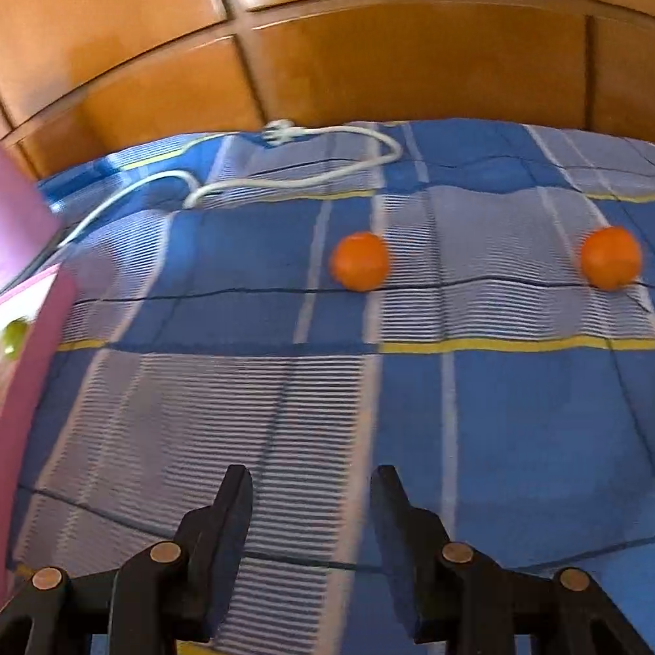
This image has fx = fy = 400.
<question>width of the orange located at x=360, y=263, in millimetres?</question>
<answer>approx. 33 mm</answer>
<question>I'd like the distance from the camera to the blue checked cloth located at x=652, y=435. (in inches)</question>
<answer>approx. 5.1 in</answer>
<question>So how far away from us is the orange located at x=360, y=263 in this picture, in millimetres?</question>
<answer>approx. 216 mm</answer>
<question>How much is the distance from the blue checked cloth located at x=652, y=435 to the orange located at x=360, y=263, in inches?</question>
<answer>approx. 6.9 in</answer>
